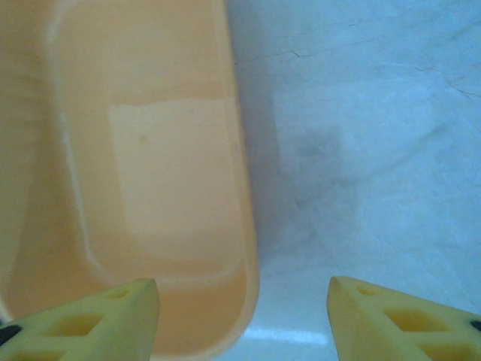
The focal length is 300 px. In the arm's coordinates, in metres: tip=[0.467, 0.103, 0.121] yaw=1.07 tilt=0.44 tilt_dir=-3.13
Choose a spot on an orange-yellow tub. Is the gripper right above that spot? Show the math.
Orange-yellow tub: pixel (124, 188)
Spot straight below the gripper: (277, 221)
Error right in the picture ≈ -0.113 m
Error up in the picture ≈ 0.021 m
Picture right, in the arm's axes = (cos(yaw), sin(yaw)) = (cos(1.07), sin(1.07)) = (0.480, 0.877)
Picture up, in the arm's axes = (-sin(yaw), cos(yaw)) = (-0.877, 0.480)
Move = error right * picture right + error up * picture up = -0.113 * (0.480, 0.877) + 0.021 * (-0.877, 0.480) = (-0.073, -0.089) m
Goal = tip + move = (0.467, 0.103) + (-0.073, -0.089) = (0.394, 0.014) m
Distance to move = sqrt((-0.073)^2 + (-0.089)^2) = 0.115 m
Lined up (within 0.02 m)? 0.115 >= 0.02, so no
